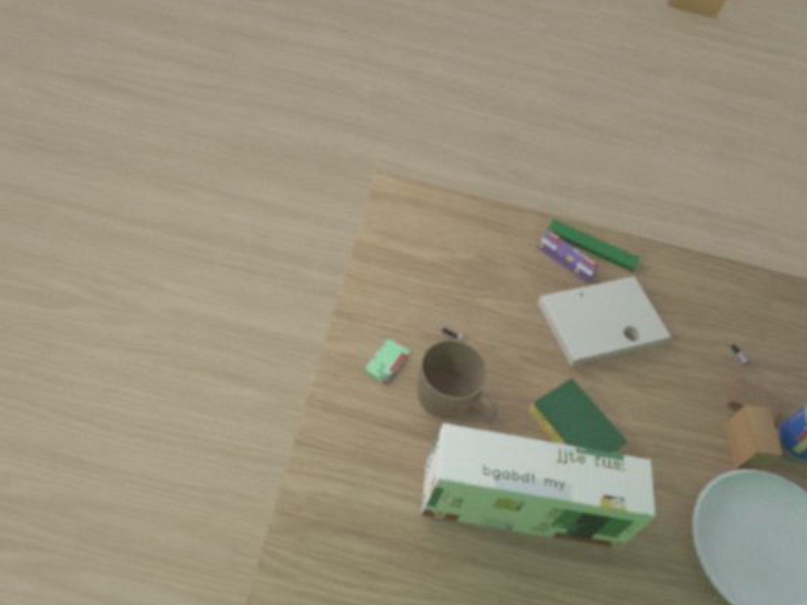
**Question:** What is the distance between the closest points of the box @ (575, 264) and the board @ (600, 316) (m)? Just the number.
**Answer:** 0.013

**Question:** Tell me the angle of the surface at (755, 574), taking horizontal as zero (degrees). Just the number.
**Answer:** 0

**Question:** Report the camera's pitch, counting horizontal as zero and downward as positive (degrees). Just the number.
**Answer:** 54

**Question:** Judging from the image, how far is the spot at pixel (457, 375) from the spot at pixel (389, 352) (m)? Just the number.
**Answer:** 0.087

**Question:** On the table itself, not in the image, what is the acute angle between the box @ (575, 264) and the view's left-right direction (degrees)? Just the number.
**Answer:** 40

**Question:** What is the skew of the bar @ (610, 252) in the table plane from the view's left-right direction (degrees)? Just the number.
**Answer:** 25

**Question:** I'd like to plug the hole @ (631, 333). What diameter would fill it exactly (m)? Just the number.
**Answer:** 0.023

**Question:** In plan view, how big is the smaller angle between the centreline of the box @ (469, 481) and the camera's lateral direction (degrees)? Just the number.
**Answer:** 6

